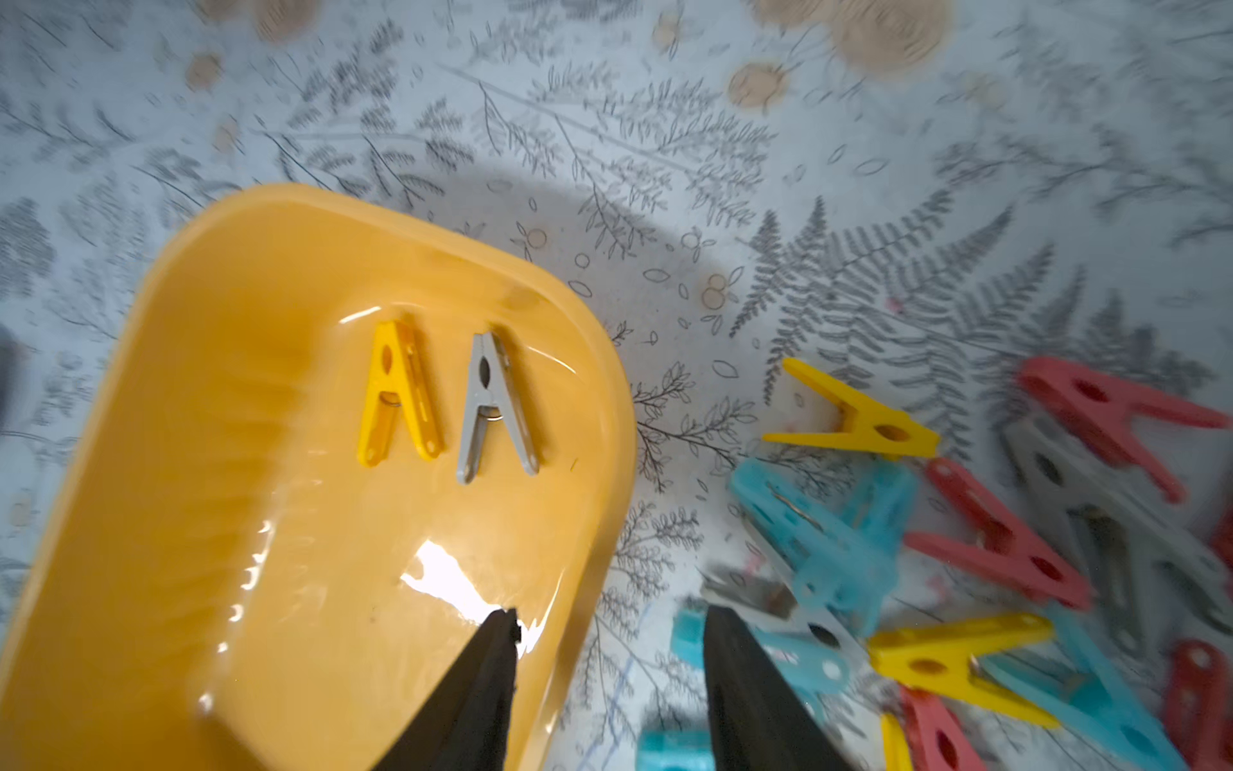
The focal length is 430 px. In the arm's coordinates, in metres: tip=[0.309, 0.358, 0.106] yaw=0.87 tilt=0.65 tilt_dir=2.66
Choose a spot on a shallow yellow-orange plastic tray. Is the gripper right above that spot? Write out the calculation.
Shallow yellow-orange plastic tray: pixel (166, 467)
Spot straight below the gripper: (643, 559)
Offset right in the image ≈ -0.169 m
Offset up in the image ≈ 0.031 m
Image right, in the arm's axes = (cos(yaw), sin(yaw)) = (cos(0.87), sin(0.87)) = (0.645, 0.764)
Image up, in the arm's axes = (-sin(yaw), cos(yaw)) = (-0.764, 0.645)
Move = offset right * image right + offset up * image up = -0.169 * (0.645, 0.764) + 0.031 * (-0.764, 0.645) = (-0.133, -0.109) m
Target = tip + move = (0.309, 0.358) + (-0.133, -0.109) = (0.176, 0.249) m
Length of the move = sqrt((-0.133)^2 + (-0.109)^2) = 0.172 m
Lined up (within 0.02 m)? 0.172 >= 0.02, so no
